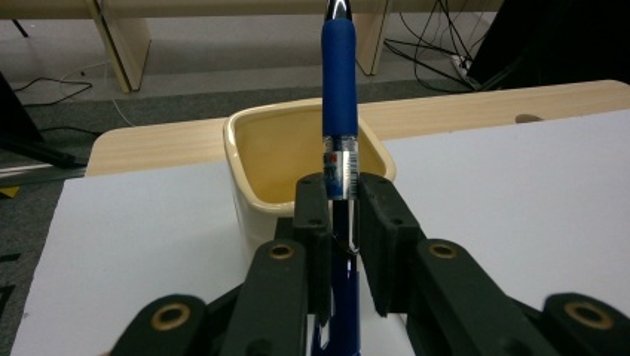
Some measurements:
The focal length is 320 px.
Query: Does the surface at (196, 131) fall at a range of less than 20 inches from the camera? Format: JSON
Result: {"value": true}
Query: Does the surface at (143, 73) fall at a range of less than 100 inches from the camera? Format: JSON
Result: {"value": true}
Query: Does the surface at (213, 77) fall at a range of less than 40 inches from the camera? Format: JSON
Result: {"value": false}
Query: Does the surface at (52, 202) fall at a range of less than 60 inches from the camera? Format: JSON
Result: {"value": true}
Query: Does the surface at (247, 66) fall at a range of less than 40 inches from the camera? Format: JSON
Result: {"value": false}
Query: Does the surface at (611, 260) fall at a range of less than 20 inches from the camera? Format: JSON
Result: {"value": true}
